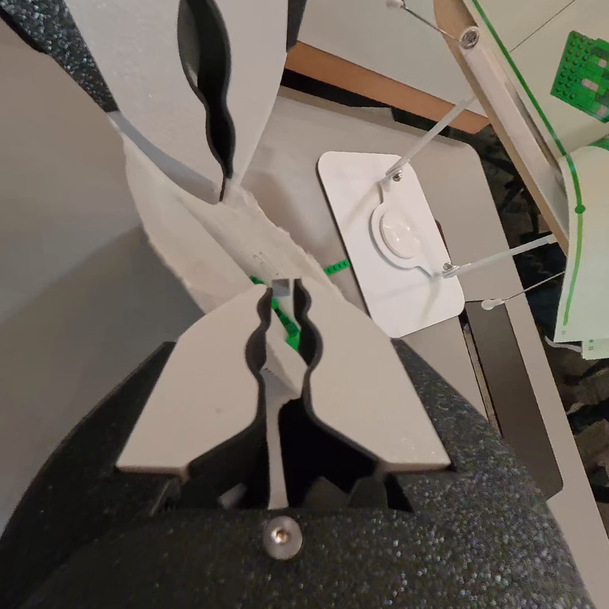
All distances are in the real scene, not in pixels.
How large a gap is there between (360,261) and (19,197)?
29.7 cm

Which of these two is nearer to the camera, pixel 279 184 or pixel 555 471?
pixel 279 184

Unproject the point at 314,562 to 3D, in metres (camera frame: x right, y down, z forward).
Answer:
(0.001, 0.037, 0.047)

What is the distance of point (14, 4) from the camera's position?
2.45 inches

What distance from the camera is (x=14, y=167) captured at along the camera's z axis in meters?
0.22

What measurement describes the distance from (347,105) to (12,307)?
0.42 m

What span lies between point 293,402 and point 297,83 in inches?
14.98

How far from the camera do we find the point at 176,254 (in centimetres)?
13.9

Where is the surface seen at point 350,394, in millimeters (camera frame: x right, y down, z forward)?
(11, 22, 79)

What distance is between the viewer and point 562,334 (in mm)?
242

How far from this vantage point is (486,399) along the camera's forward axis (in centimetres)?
41.5

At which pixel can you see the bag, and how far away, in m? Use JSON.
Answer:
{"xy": [234, 232], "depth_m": 0.140}

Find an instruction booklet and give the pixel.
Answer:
(596,130)

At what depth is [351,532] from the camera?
5.0cm

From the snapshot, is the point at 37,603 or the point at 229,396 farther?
the point at 229,396

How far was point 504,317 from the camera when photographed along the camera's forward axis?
48.4 centimetres

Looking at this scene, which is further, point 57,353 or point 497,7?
point 497,7

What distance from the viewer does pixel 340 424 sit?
0.233 ft

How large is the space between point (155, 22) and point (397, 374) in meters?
0.10
